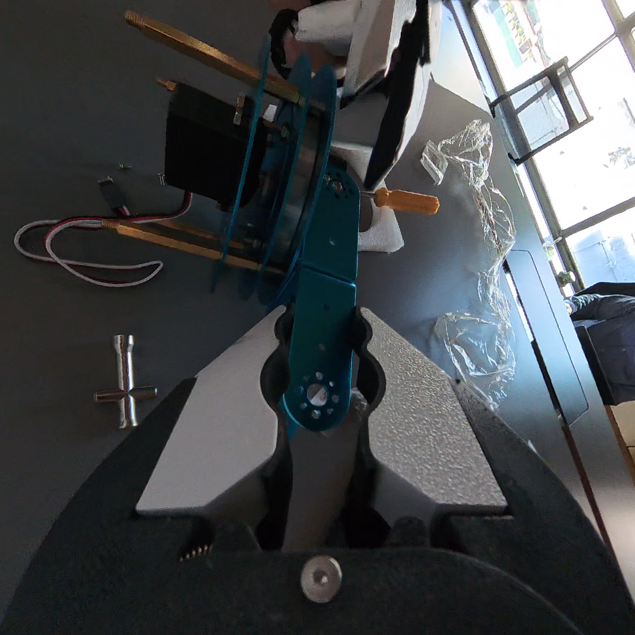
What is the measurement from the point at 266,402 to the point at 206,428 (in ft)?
0.050

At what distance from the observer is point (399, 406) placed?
0.083 metres

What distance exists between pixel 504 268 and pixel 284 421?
461 mm

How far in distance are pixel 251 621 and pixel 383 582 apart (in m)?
0.019

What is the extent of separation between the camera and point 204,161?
138 mm

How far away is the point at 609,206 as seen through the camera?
2803 millimetres

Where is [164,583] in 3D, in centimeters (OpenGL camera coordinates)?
(-2.2, -3.8, -4.8)

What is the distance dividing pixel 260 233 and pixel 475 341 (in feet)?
0.980

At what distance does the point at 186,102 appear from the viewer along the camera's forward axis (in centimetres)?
13.0

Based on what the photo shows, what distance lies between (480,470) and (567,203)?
3.803m

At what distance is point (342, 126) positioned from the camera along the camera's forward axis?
0.241 meters

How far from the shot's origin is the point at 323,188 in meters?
0.160

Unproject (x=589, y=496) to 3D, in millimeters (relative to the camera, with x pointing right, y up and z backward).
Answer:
(349, -229, -418)

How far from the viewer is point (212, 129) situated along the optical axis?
0.129 metres

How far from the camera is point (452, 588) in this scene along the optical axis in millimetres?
46

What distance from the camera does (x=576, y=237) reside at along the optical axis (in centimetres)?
301.2

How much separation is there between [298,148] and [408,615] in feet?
0.440

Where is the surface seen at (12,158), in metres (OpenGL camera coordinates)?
(-0.153, 0.079, -0.184)
